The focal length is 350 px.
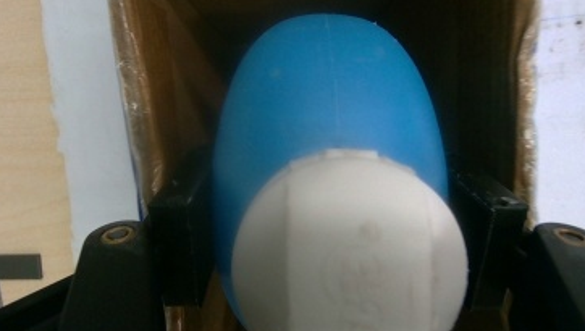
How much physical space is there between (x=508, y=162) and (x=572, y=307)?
0.118ft

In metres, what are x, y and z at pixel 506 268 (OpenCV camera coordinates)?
(0.044, 0.021, 0.073)

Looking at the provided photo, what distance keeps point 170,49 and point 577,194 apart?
11.35 inches

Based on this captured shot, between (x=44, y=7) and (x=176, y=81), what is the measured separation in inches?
8.85

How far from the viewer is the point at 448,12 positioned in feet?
0.371

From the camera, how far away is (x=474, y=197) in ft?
0.242

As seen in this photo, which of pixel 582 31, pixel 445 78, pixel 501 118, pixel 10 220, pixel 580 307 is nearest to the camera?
pixel 580 307

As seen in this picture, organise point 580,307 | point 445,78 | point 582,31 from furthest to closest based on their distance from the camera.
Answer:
point 582,31, point 445,78, point 580,307

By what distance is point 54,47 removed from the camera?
0.247 metres

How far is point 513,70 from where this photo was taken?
8.7 centimetres

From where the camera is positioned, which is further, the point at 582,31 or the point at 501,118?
the point at 582,31

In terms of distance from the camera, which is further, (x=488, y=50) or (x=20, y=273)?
(x=20, y=273)

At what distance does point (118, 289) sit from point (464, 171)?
7.6 centimetres

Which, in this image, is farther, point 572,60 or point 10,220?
point 10,220

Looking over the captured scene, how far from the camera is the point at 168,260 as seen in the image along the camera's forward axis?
0.236 ft

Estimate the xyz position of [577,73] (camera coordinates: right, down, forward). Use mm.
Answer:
(198, -64, 243)

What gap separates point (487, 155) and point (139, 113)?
0.286ft

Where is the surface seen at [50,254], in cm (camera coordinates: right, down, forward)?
(-19.2, 7.0, 27.4)

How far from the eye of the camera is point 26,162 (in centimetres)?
26.6

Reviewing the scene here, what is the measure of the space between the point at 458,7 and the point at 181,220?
102 mm

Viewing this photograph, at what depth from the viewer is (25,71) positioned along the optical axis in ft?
0.846

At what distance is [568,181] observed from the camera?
0.826 feet

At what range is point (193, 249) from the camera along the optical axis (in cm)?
7.2
